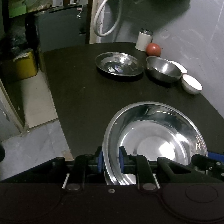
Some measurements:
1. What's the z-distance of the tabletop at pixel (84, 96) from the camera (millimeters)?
Somewhere near 305 millimeters.
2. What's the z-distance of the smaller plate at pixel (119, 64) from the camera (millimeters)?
Somewhere near 427 millimeters.
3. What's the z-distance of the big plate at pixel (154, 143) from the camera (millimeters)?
Somewhere near 183 millimeters.
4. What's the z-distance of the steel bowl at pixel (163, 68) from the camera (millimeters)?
Somewhere near 415 millimeters.
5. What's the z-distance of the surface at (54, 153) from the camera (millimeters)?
Somewhere near 923 millimeters.
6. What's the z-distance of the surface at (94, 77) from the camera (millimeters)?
Somewhere near 361 millimeters.
